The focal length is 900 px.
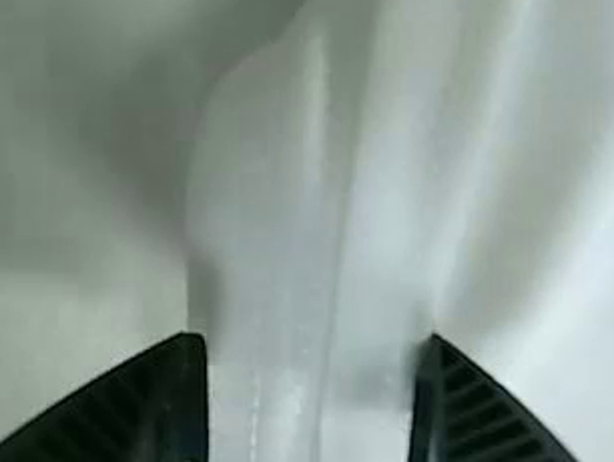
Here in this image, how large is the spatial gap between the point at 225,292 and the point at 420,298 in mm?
29

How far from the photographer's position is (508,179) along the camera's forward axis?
13.5 centimetres

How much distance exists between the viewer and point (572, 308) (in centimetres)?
14.2

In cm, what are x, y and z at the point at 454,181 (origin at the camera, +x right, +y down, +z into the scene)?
(2.1, -0.7, 13.1)

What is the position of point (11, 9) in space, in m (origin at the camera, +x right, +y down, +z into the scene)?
(-0.039, -0.029, 0.117)

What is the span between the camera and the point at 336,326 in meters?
0.137

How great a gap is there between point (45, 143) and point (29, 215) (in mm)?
11

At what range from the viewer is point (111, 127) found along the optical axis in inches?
4.90

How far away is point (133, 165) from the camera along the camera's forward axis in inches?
4.98

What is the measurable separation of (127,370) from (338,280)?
34 millimetres

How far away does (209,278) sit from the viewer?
132 mm

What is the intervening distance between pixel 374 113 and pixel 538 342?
0.047 m

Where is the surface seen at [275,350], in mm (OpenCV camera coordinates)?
(-5, 18, 138)

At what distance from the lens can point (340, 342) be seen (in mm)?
137

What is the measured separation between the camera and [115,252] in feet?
0.432

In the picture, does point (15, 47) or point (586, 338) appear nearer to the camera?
point (15, 47)

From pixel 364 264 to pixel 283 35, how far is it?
0.116 feet

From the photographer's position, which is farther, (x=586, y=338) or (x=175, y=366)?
(x=586, y=338)

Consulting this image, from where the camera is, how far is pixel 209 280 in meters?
0.132

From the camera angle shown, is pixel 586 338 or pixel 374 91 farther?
pixel 586 338
